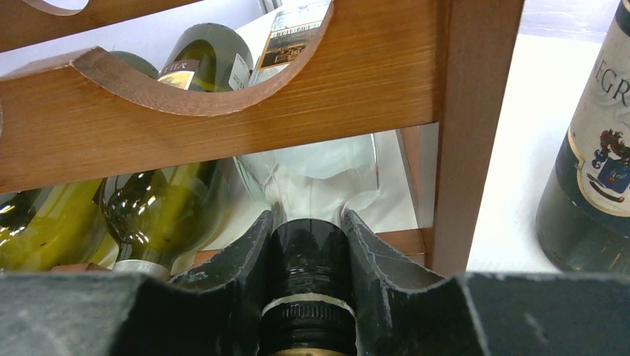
Question: What horizontal direction, left or right, takes the wine rack at x=401, y=66 to the wine bottle at x=51, y=219 in this picture?
Answer: Left

Question: Will the fingertips go beyond the wine bottle at x=51, y=219 if the gripper is pushed forward 6 cm? Write 1 for yes and 0 for no.
Answer: 1

Question: Assuming the wine bottle at x=51, y=219 stays put, should the wine rack at x=401, y=66 be carried down or up in the picture to reach it?
Answer: Down

Question: Does moving the wine rack at x=401, y=66 to where the wine bottle at x=51, y=219 is mean moving it farther from the camera or closer to the camera?
Answer: Farther

